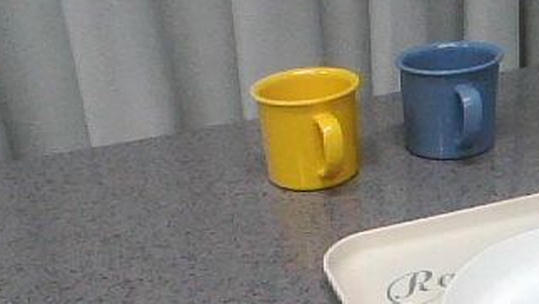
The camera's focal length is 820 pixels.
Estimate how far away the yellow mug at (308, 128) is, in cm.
58.7
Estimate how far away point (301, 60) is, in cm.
73.9
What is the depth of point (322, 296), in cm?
46.2
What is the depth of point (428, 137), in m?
0.61
